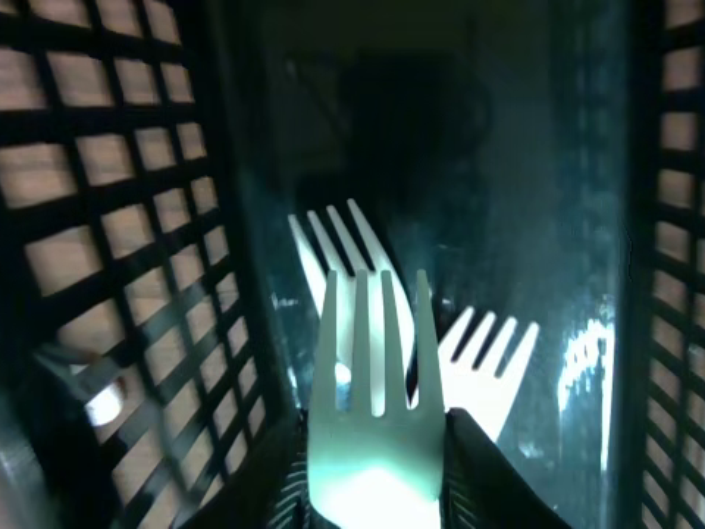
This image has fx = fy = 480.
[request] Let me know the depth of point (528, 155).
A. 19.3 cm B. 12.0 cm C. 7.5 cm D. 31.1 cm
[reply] B. 12.0 cm
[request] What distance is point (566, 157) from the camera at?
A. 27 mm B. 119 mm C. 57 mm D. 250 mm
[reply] B. 119 mm
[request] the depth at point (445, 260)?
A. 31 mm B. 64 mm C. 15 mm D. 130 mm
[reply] D. 130 mm
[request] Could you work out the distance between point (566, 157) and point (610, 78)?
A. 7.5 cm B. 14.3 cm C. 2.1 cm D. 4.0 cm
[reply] C. 2.1 cm
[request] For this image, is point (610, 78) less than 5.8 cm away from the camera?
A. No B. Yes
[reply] A. No
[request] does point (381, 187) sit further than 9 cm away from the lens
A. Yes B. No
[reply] A. Yes
